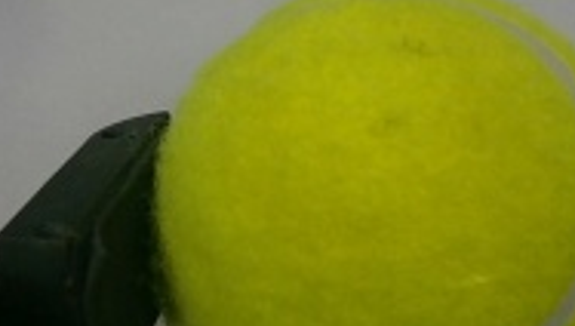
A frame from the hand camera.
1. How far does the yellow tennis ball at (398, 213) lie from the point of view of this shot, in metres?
0.069 m
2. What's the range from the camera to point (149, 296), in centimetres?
8.4 cm
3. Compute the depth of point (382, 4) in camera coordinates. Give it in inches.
3.1 in
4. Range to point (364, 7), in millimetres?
80 mm
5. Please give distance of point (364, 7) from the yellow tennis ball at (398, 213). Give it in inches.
1.0 in
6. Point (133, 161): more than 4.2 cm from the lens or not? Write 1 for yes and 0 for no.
1
